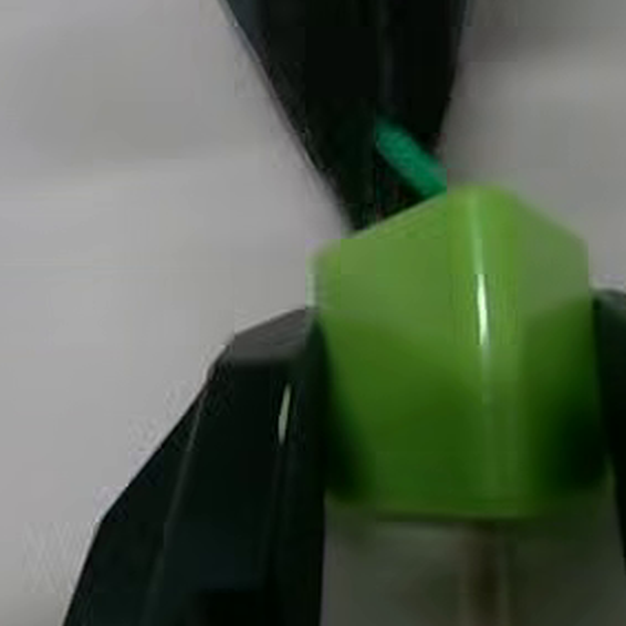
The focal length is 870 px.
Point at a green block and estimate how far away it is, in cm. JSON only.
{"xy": [452, 306], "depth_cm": 7.8}
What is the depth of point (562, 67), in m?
0.107
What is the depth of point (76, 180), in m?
0.108
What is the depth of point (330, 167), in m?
0.091
